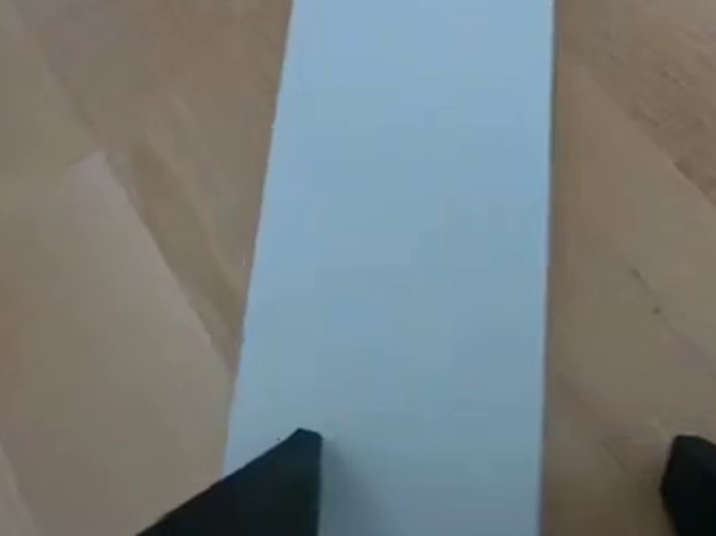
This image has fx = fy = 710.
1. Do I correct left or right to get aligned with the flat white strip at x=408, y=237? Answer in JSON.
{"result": "left"}
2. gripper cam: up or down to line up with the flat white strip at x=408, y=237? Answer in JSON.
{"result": "up"}
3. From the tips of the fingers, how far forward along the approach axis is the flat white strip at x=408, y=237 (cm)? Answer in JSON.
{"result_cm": 1.6}
